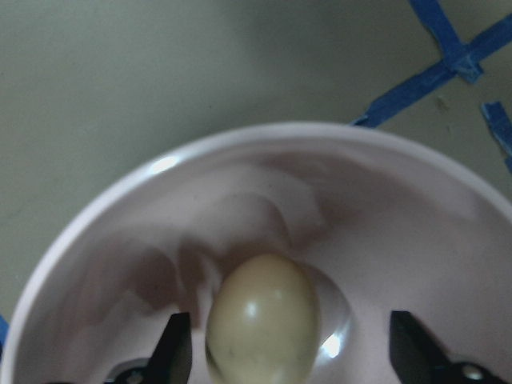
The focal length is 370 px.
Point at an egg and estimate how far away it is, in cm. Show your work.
Position in the image: (264, 319)
Endpoints: (208, 319), (318, 319)
Apparent size = 318 - 208 = 110 px
Real size ≈ 4.1 cm
Depth = focal length · real size / apparent size = 370 · 4.1 / 110 = 13.8 cm
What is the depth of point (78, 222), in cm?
15.8
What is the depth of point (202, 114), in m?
0.157
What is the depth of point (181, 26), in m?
0.153
